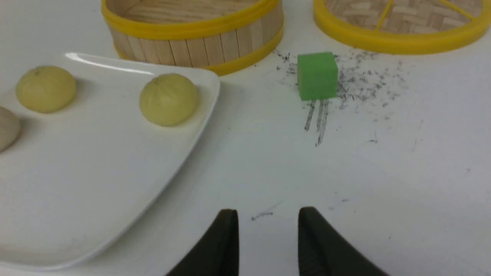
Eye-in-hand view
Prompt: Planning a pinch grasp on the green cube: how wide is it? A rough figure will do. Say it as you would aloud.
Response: four centimetres

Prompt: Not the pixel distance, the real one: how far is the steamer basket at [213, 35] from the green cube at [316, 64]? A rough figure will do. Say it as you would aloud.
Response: eleven centimetres

